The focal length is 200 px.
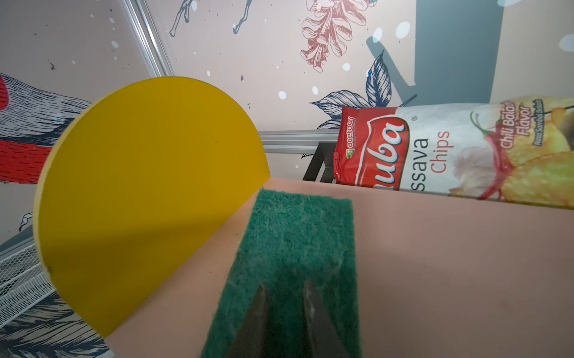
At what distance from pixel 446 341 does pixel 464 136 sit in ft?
0.604

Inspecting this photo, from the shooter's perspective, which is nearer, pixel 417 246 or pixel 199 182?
pixel 417 246

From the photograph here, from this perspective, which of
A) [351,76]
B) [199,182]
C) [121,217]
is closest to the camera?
[121,217]

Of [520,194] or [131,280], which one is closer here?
[131,280]

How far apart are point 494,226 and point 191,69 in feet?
1.885

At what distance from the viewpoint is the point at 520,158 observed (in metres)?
0.181

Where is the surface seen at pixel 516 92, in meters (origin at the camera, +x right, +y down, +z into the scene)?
(0.280, -0.096, 0.244)

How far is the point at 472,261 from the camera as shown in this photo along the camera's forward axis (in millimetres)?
125

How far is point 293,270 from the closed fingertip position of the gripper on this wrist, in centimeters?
1.8

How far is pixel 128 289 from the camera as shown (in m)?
0.139

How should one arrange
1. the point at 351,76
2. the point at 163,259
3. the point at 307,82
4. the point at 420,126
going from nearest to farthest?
the point at 163,259 → the point at 420,126 → the point at 351,76 → the point at 307,82

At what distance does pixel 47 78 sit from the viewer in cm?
36.8

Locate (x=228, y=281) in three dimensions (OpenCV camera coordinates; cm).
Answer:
(-3.2, 5.6, 11.3)

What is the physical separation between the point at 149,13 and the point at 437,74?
0.591 m

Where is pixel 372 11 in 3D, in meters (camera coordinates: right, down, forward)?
(0.120, -0.214, 0.278)

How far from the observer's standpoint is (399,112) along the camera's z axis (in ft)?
0.797

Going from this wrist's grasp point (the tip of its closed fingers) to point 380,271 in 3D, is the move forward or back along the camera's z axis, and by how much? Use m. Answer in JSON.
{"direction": "forward", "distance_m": 0.037}

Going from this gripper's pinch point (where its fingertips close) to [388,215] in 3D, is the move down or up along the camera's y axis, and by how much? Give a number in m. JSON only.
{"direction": "up", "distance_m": 0.019}

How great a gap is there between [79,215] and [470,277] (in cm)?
22.8

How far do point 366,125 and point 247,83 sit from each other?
276mm

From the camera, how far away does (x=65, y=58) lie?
384mm

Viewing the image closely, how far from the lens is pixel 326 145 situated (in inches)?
12.94

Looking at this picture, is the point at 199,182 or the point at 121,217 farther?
the point at 199,182

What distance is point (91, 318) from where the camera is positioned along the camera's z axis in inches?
4.86

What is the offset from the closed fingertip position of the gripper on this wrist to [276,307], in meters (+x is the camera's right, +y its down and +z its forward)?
(-0.004, 0.009, 0.003)

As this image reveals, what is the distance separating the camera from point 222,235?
0.194m

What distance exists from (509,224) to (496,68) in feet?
0.690
